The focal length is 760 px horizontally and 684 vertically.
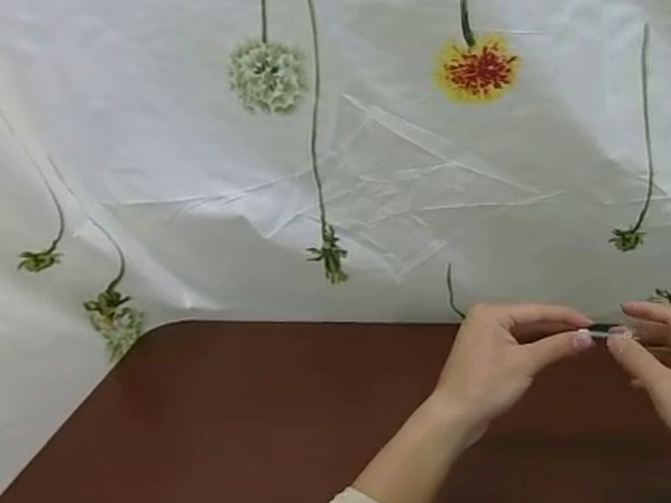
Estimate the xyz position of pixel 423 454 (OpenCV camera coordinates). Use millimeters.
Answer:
(57, 145, 485)

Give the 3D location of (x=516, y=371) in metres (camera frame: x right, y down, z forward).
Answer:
(0.125, 0.093, 0.513)

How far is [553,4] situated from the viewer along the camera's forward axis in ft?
1.909

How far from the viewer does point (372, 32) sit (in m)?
0.641

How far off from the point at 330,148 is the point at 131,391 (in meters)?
0.364

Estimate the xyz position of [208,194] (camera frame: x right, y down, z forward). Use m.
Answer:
(-0.121, -0.063, 0.806)

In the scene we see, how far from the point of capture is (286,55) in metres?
0.702

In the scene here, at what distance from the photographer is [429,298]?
81.9 centimetres

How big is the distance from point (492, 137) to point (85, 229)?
38.2 cm

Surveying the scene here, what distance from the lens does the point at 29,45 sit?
2.451 ft

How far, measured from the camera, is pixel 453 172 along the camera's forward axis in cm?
70.3

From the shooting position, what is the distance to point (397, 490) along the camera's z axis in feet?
1.566

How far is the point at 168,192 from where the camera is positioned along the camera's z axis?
0.817 metres

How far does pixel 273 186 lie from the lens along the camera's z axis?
0.791m
